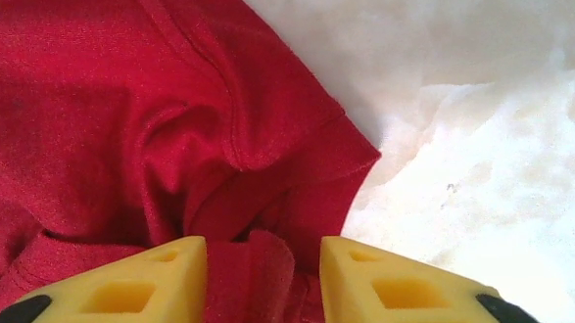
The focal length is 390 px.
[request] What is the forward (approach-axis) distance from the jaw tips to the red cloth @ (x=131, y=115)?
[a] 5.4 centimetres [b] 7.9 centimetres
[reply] [b] 7.9 centimetres
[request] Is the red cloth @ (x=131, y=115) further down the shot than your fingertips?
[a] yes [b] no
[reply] [b] no
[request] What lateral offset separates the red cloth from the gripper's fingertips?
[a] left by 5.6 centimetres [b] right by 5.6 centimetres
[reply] [a] left by 5.6 centimetres
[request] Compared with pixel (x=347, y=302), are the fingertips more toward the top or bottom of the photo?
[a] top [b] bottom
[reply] [a] top
